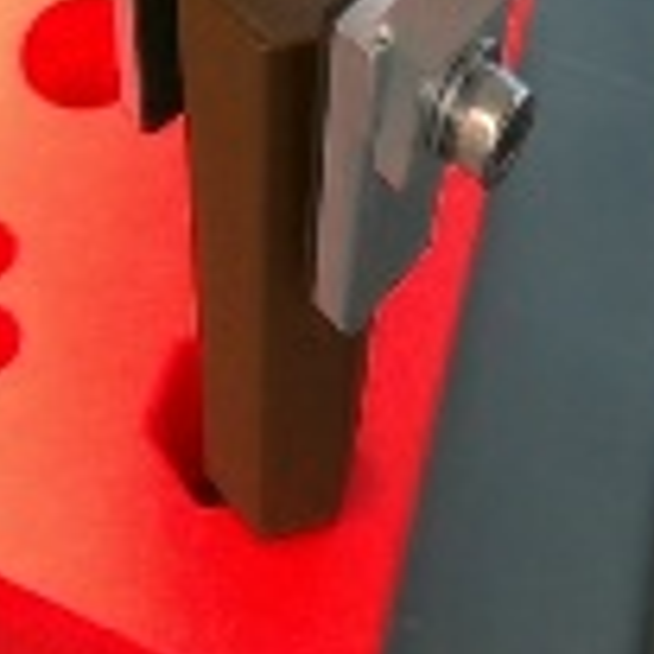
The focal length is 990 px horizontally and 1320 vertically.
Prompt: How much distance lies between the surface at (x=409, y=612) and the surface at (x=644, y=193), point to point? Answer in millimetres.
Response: ~139 mm.

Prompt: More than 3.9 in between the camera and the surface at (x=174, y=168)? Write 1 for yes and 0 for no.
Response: 1

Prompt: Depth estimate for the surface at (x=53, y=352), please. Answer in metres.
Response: ~0.217 m.

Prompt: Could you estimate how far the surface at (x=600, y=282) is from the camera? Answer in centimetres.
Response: ~30.8 cm.

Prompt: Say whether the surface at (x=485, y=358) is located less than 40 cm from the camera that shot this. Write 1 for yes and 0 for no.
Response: 1

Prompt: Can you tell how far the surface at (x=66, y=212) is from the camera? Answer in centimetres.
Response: ~23.6 cm.

